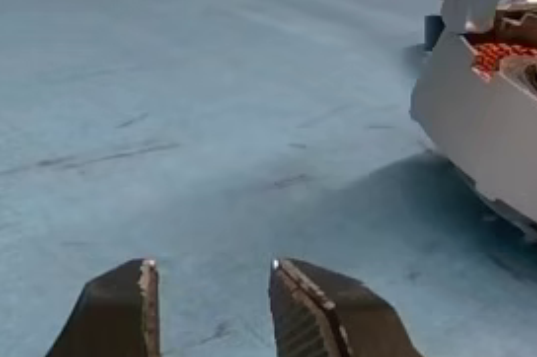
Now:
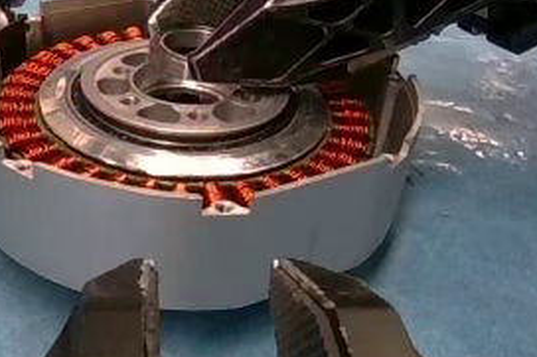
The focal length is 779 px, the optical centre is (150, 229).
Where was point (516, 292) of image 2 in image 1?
out of view
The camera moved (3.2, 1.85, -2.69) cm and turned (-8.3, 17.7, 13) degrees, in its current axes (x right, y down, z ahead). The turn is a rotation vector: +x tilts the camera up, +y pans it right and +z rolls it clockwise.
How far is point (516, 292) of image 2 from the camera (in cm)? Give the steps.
Same point in image 1: out of view, so can't triangulate
Estimated depth ≈ 15.7 cm
